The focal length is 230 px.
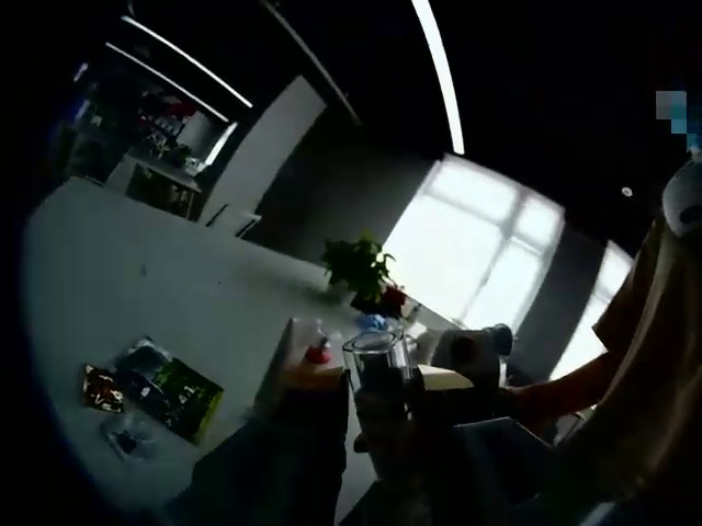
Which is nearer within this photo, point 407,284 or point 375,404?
point 375,404

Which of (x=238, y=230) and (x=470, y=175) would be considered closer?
(x=238, y=230)

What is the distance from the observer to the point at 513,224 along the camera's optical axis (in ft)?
7.189

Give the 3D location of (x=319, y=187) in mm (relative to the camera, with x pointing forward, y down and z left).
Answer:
(2940, -1100, 727)

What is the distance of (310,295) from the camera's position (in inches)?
39.36

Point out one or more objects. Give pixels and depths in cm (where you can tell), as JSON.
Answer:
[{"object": "potted plant", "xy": [361, 270], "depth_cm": 106.8}, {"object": "sachets", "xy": [180, 395]}]

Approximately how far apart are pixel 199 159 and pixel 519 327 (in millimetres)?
6124

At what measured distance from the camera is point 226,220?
1.067 metres

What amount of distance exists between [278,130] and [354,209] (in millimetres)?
1400

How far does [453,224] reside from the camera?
2.437m

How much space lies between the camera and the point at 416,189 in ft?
8.615

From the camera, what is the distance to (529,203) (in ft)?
7.074

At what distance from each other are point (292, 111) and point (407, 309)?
258.6cm

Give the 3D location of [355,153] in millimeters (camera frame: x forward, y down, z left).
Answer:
(2916, -1592, 244)

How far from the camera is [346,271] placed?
106.0cm

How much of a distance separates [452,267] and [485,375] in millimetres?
2290

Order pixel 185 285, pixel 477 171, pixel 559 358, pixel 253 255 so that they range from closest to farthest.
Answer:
pixel 185 285 < pixel 253 255 < pixel 559 358 < pixel 477 171

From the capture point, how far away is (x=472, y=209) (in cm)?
238.5
